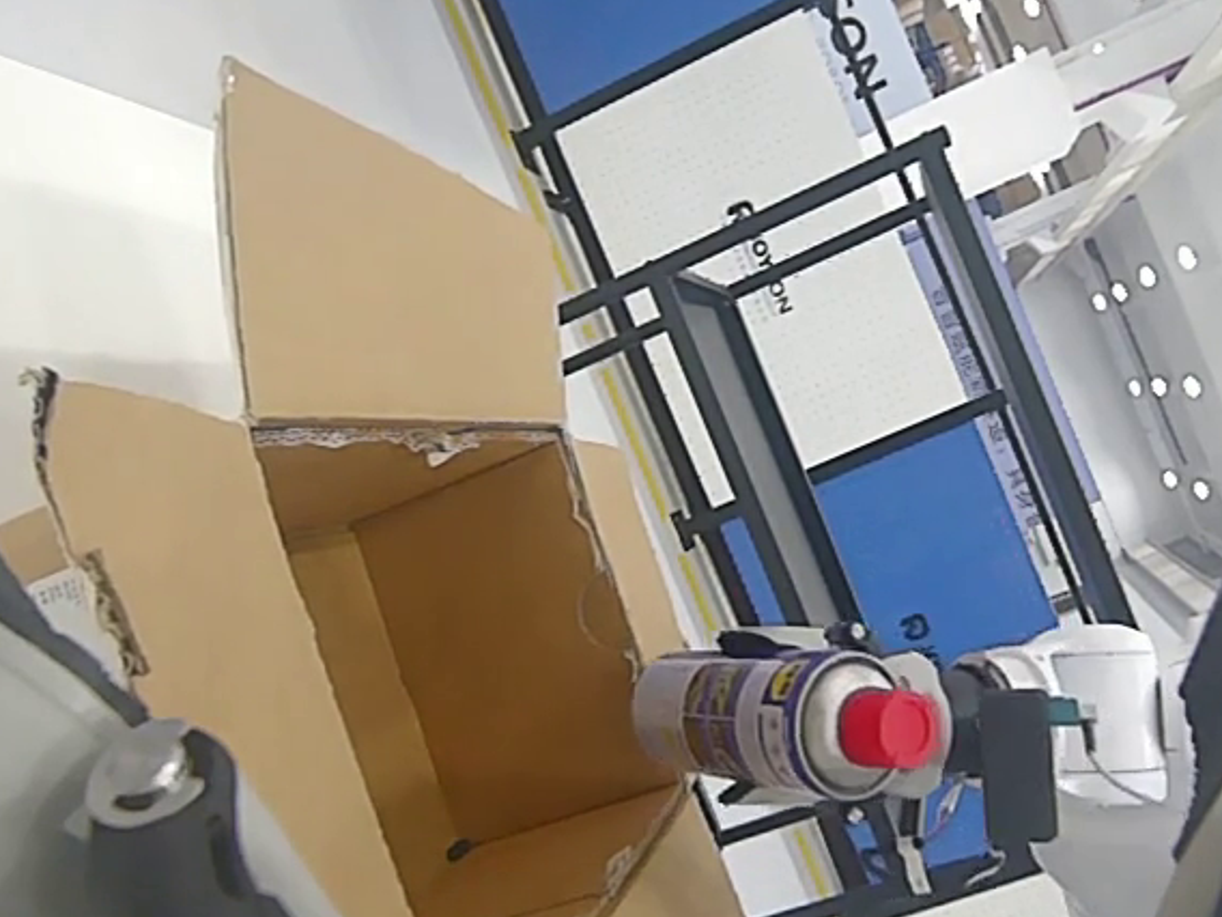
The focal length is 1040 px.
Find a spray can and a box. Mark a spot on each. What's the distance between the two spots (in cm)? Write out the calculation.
Spray can: pixel (812, 722), depth ≈ 44.0 cm
Box: pixel (390, 580), depth ≈ 64.8 cm
Difference across the image ≈ 25.5 cm
Depth difference = 64.8 − 44.0 = 20.8 cm
Straight-line distance = √(difference across the image² + depth difference²) = √(25.5² + 20.8²) = 32.9 cm
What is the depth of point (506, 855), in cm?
58.9
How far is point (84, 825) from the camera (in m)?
0.082
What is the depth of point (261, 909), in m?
0.075
